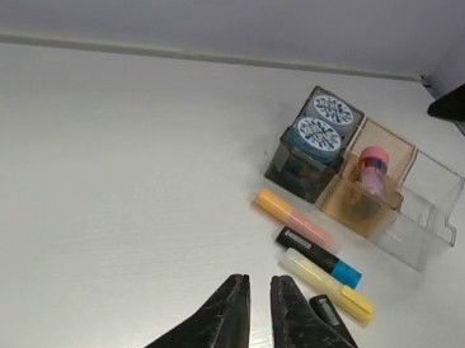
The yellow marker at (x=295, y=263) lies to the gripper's right.
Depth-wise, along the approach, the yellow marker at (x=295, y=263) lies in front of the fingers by 23 centimetres.
